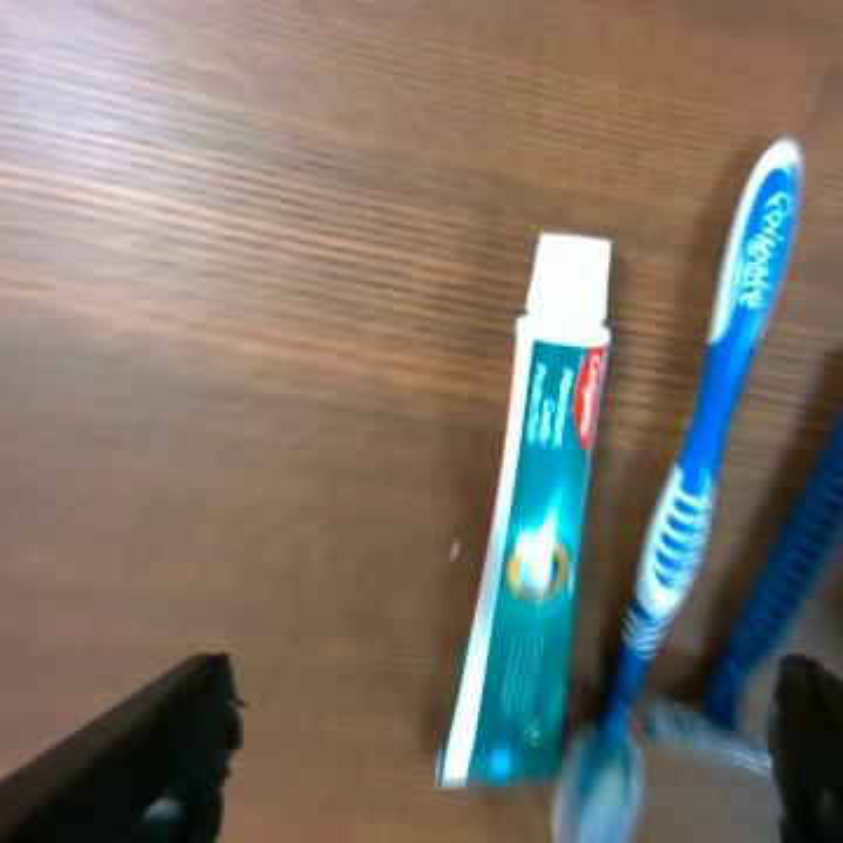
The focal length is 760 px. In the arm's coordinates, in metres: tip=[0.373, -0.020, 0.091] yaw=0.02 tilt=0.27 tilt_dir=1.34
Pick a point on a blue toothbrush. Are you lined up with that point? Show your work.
Blue toothbrush: at (595, 806)
Where the gripper would land: (478, 481)
Offset right in the image ≈ 0.029 m
Offset up in the image ≈ -0.085 m
Image right, in the arm's axes = (cos(yaw), sin(yaw)) = (cos(0.02), sin(0.02)) = (1.000, 0.020)
Image up, in the arm's axes = (-sin(yaw), cos(yaw)) = (-0.020, 1.000)
Move = offset right × image right + offset up × image up = 0.029 × (1.000, 0.020) + (-0.085) × (-0.020, 1.000) = (0.031, -0.084) m
Goal = tip + move = (0.373, -0.020) + (0.031, -0.084) = (0.404, -0.104) m
Distance to move = √(0.031² + (-0.084)²) = 0.090 m
Lined up (within 0.02 m)? 0.090 ≥ 0.02, so no
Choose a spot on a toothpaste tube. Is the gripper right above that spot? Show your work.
Toothpaste tube: at (502, 748)
Where the gripper would land: (478, 481)
Offset right in the image ≈ 0.006 m
Offset up in the image ≈ -0.066 m
Image right, in the arm's axes = (cos(yaw), sin(yaw)) = (cos(0.02), sin(0.02)) = (1.000, 0.020)
Image up, in the arm's axes = (-sin(yaw), cos(yaw)) = (-0.020, 1.000)
Move = offset right × image right + offset up × image up = 0.006 × (1.000, 0.020) + (-0.066) × (-0.020, 1.000) = (0.007, -0.066) m
Goal = tip + move = (0.373, -0.020) + (0.007, -0.066) = (0.380, -0.086) m
Distance to move = √(0.007² + (-0.066)²) = 0.066 m
Lined up (within 0.02 m)? 0.066 ≥ 0.02, so no
